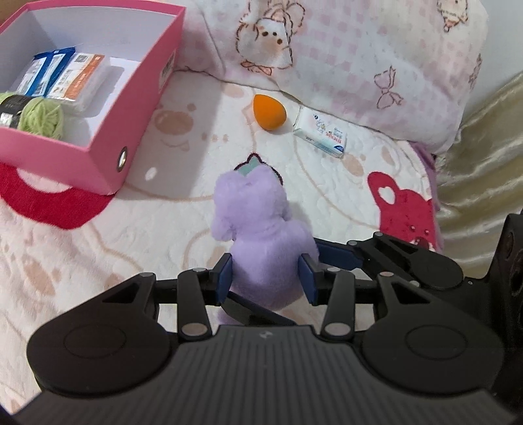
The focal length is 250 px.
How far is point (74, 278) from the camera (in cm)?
17.1
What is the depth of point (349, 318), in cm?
6.2
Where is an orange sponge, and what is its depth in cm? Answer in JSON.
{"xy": [269, 112], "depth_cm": 29.2}
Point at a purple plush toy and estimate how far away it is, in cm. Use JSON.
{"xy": [253, 213], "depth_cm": 15.7}
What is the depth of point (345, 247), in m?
0.173
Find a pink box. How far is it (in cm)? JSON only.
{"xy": [139, 33], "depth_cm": 22.6}
